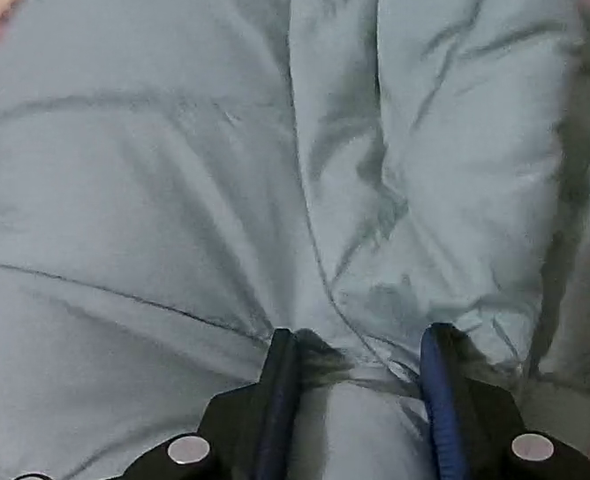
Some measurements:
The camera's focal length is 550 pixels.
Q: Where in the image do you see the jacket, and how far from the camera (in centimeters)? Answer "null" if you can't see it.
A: <223, 115>, 13.8 cm
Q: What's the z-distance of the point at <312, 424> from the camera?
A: Approx. 10.2 cm.
